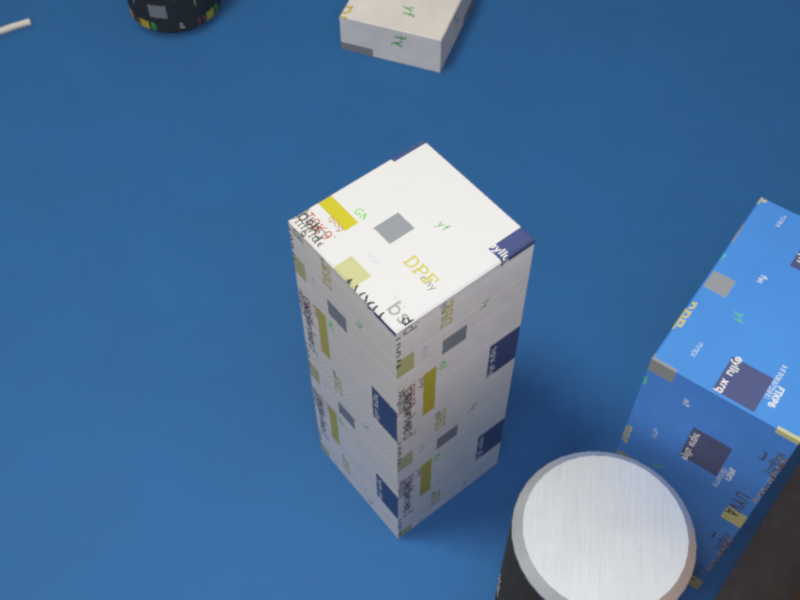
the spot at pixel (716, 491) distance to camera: 17.0 in
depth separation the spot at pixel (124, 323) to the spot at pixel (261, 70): 4.8 in
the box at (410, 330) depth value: 14.6 in
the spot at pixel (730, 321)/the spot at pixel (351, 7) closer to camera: the spot at pixel (730, 321)
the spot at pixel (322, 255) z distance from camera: 15.1 in
